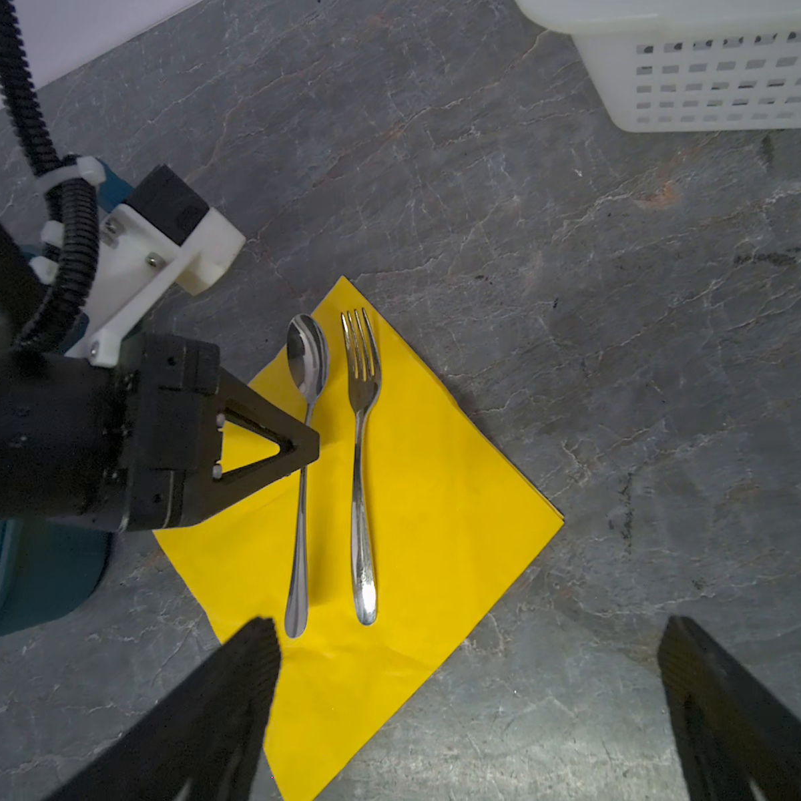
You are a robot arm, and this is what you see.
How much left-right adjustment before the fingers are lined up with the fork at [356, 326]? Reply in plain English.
6.6 cm to the left to line up with the fork at [356, 326].
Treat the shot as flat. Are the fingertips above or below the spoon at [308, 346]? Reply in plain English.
The fingertips appear below the spoon at [308, 346] in the shot.
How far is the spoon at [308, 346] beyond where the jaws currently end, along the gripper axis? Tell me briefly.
That'd be 19.3 cm.
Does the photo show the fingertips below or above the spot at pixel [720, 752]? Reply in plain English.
The fingertips appear above the spot at pixel [720, 752] in the photo.
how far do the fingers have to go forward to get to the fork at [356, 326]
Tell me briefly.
20.8 cm forward.
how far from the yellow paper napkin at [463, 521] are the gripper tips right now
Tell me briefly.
14.4 cm from the fingertips.
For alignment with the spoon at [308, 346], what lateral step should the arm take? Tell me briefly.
Approximately 9.3 cm to the left.
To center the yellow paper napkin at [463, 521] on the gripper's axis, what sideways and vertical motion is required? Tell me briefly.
You'd move 0.1 cm to the right and 8.0 cm down.
